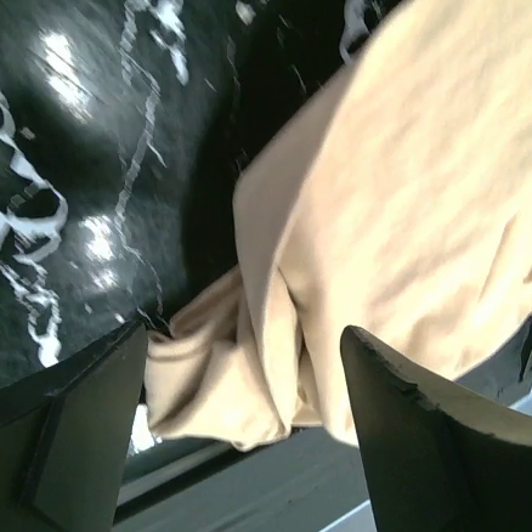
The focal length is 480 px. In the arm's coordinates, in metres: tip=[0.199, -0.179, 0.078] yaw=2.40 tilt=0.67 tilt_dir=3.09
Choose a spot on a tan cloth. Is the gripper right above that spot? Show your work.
Tan cloth: pixel (448, 191)
Spot straight below the gripper: (159, 257)
Gap right in the image ≈ 0.111 m
Gap up in the image ≈ 0.027 m
Image right, in the arm's axes = (cos(yaw), sin(yaw)) = (cos(2.40), sin(2.40)) = (-0.737, 0.675)
Image up, in the arm's axes = (-sin(yaw), cos(yaw)) = (-0.675, -0.737)
Move = gap right * image right + gap up * image up = 0.111 * (-0.737, 0.675) + 0.027 * (-0.675, -0.737) = (-0.100, 0.055) m
Goal = tip + move = (0.199, -0.179) + (-0.100, 0.055) = (0.099, -0.124) m
Distance to move = sqrt((-0.100)^2 + 0.055^2) = 0.114 m
Lined up (within 0.02 m)? 0.114 >= 0.02, so no
